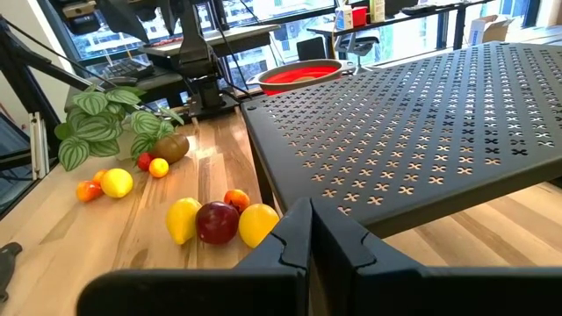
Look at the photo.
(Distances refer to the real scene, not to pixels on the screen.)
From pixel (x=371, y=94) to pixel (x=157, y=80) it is 102.4 cm.
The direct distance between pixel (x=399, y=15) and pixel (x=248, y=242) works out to 315.8 cm.
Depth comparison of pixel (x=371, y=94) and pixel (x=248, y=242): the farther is pixel (x=248, y=242).
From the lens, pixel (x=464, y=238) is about 28.0 cm away.
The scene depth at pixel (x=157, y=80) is 107.1 cm.
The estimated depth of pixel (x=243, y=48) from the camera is 122.9 cm.
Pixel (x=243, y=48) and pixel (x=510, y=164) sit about 123.0 cm from each other.
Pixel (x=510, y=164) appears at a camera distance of 13.7 cm.
